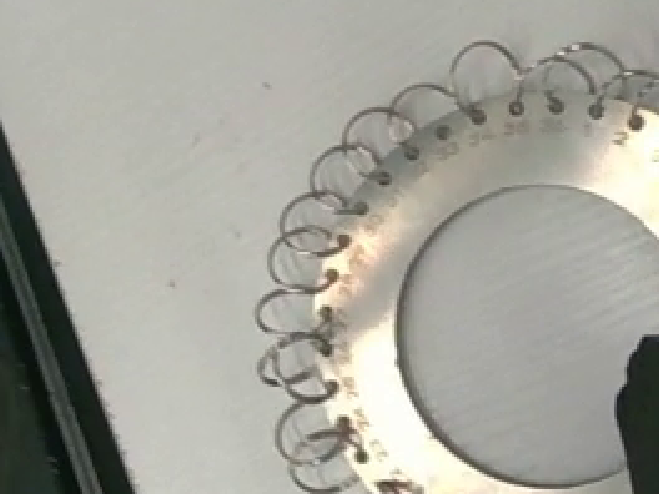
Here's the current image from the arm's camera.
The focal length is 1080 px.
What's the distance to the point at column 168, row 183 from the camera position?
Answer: 36 centimetres.
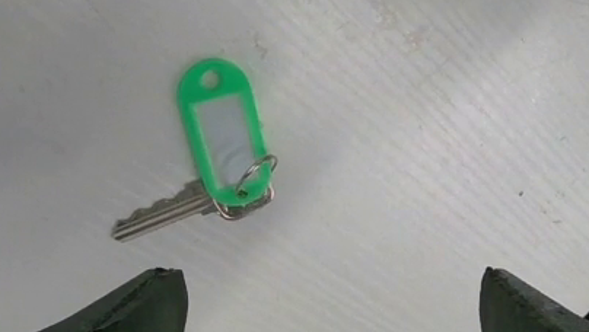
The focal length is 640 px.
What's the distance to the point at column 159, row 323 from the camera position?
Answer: 13 centimetres.
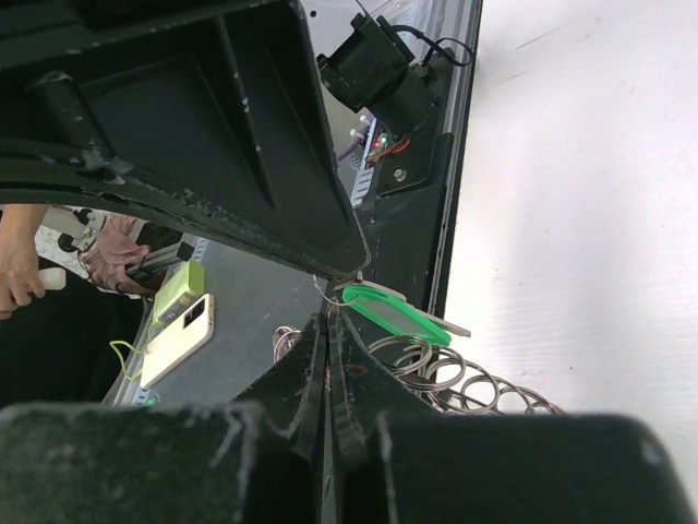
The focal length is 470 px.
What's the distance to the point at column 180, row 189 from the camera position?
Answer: 11 centimetres.
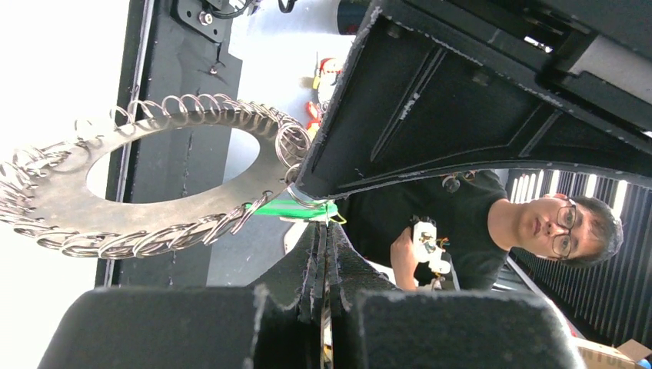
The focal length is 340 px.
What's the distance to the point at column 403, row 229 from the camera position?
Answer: 108 centimetres.
